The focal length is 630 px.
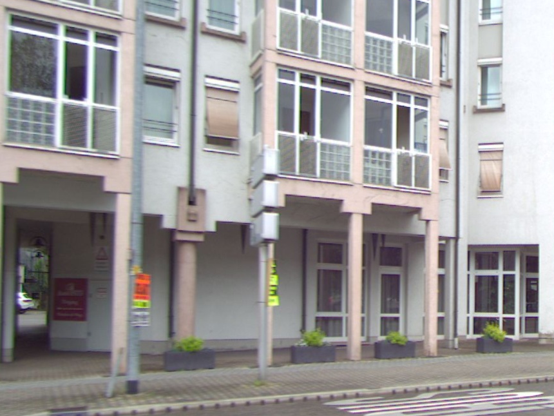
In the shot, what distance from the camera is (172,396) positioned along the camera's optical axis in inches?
416

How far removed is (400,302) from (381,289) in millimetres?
734

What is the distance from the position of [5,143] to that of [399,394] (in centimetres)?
864

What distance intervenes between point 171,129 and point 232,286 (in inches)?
179

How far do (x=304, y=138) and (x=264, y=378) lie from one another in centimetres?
577

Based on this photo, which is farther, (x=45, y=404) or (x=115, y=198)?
(x=115, y=198)

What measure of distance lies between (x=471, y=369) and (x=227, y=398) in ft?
18.7

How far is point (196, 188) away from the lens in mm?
15491

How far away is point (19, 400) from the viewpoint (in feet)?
34.8

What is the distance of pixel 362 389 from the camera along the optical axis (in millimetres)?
11233

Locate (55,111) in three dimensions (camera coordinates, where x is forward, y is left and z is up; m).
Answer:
(13.74, 4.15, 1.72)

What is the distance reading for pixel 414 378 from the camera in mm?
12047

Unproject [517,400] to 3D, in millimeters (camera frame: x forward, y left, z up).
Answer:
(9203, -3712, -2870)

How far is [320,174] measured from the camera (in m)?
15.6

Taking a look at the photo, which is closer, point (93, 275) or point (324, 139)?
point (324, 139)

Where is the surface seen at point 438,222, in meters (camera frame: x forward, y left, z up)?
(17.83, -4.61, -0.35)

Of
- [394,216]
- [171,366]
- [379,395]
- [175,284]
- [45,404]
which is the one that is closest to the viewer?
[45,404]

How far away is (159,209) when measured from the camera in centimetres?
1537

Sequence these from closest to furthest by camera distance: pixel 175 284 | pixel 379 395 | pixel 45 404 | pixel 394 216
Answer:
pixel 45 404, pixel 379 395, pixel 175 284, pixel 394 216

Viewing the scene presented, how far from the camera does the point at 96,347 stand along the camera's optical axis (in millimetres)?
17804

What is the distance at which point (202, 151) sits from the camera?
15857mm

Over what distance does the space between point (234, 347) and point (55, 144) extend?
7.00m

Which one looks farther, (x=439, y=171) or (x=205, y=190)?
(x=439, y=171)
